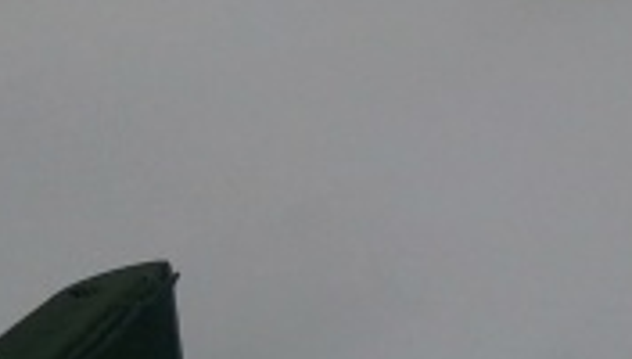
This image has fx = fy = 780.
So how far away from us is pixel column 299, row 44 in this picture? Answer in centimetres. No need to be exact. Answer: 32
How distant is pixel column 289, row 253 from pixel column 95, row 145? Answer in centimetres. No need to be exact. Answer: 8
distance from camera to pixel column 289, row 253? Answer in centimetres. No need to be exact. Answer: 22
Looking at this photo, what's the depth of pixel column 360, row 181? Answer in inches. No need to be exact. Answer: 10
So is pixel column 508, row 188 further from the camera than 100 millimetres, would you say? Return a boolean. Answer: True
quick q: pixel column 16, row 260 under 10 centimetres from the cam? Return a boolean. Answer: False
